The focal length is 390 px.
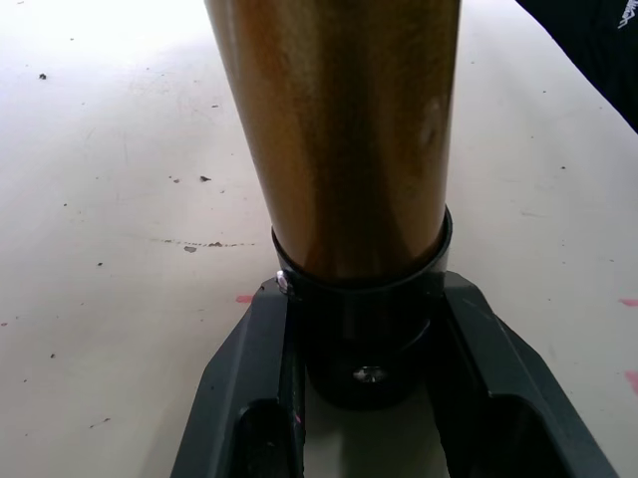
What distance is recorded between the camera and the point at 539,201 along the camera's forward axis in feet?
0.41

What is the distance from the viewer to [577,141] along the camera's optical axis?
148mm

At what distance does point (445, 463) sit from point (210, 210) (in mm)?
98

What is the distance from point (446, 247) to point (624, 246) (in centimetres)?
8.0

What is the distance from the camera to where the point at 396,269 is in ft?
0.20

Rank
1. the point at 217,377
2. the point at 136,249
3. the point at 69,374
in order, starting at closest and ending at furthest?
the point at 217,377, the point at 69,374, the point at 136,249

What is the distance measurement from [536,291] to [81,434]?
114 millimetres

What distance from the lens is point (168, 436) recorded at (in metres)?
0.08

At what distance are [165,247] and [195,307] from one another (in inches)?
1.03

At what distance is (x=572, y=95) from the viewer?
0.17m

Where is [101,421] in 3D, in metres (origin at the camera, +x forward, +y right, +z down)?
(0.085, -0.048, 0.040)

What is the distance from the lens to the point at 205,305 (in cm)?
10.4

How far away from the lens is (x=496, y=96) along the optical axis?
0.17 m

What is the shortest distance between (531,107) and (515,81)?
0.079 feet

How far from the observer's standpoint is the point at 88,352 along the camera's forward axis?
96 mm

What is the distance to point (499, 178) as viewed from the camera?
0.14 metres

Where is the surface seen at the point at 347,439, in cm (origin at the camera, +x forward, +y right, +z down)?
(8.2, 0.6, 4.2)

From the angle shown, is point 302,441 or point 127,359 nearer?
point 302,441

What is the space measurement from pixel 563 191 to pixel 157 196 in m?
0.14

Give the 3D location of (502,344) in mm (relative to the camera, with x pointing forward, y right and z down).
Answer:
(64, 30, 17)

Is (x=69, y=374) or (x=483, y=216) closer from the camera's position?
(x=69, y=374)

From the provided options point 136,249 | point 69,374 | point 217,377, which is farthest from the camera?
point 136,249

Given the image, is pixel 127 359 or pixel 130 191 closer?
pixel 127 359
